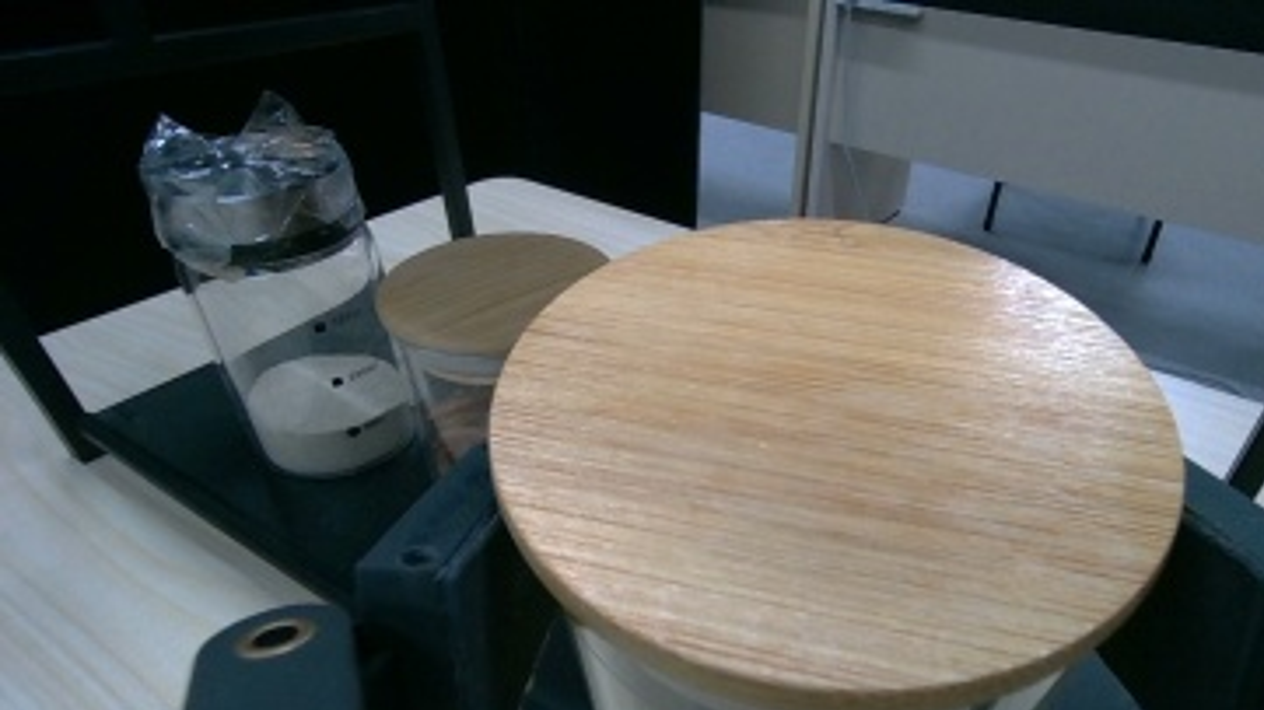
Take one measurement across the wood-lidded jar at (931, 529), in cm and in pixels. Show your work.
True size ~ 5.0 cm
Edge pixels: (509, 529), (1174, 529)
Size in the image = 1174 - 509 = 665 px
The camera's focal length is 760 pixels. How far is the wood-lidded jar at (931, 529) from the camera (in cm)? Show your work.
Distance = focal length * true size / size in the image = 760 * 5.0 / 665 = 5.7 cm
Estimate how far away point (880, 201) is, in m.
2.04
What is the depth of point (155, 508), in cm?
27.6
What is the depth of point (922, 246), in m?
0.09
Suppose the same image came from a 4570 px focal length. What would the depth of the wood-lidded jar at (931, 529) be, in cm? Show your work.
Distance = focal length * true size / size in the image = 4570 * 5.0 / 665 = 34.4 cm
